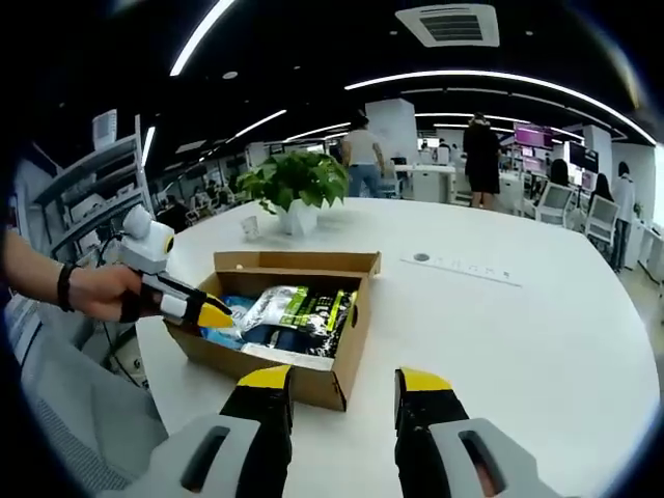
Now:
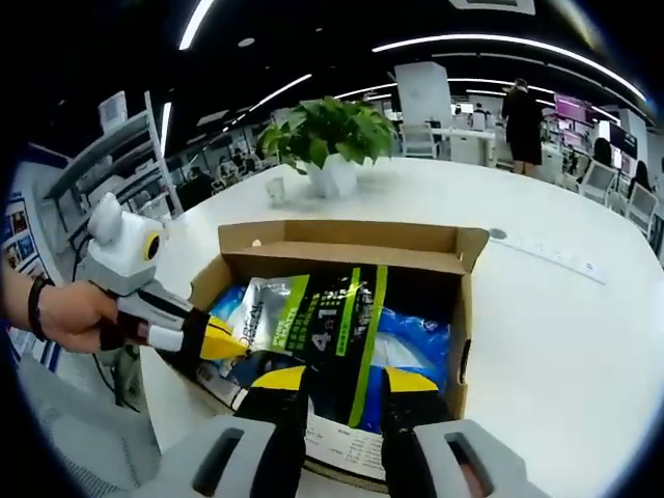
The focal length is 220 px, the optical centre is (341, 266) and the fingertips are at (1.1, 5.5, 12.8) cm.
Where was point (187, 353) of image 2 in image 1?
[187, 321]
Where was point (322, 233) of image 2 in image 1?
[286, 261]
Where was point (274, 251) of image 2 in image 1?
[252, 270]
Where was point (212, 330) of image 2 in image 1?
[207, 304]
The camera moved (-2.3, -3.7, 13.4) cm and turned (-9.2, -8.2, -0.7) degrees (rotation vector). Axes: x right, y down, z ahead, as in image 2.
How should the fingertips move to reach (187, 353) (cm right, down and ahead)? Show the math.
In image 1: (187, 321)
Lens distortion: too large to triangulate
Estimated depth ≈ 14.2 cm
Right of the camera ≈ -13.0 cm
Down from the camera ≈ 7.3 cm
From the fingertips = (right, down, depth) - fingertips = (-13.0, 7.3, 14.2) - (1.1, 5.5, 12.8) = (-14.1, 1.8, 1.4) cm
If I closed now, would that point be between the fingertips? no
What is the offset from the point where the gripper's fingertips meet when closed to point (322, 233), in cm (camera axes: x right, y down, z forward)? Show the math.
In image 1: (286, 261)
Lens distortion: small
Corrected for the turn = (286, 261) rotated by (9.2, 8.2, 0.7) degrees = (318, 225)
Shift in y = 225 - 233 = -8 px, too small to triangulate
Estimated depth ≈ 36.9 cm
Right of the camera = (x - centre x) · depth / focal length = (322 - 341) · 36.9 / 220 = -3.2 cm
Down from the camera = (y - centre y) · depth / focal length = (233 - 266) · 36.9 / 220 = -5.5 cm
From the fingertips = (right, down, depth) - fingertips = (-3.2, -5.5, 36.9) - (1.1, 5.5, 12.8) = (-4.3, -11.0, 24.1) cm
If I closed now, would that point be between the fingertips? no
